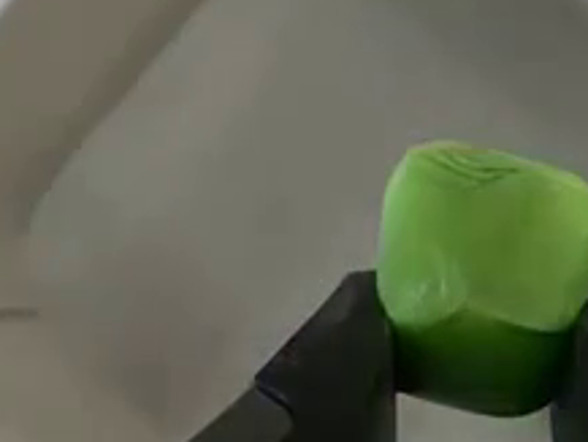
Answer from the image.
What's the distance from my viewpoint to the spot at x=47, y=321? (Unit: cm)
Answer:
Around 19.3 cm.
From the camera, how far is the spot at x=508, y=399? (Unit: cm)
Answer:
Around 9.6 cm.
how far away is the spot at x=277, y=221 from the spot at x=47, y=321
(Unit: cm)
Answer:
Around 5.2 cm.
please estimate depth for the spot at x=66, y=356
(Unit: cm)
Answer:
Around 18.9 cm.
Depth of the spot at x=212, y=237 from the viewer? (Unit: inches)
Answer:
Around 7.8 in.
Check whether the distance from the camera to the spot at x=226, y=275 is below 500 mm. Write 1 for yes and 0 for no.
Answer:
1
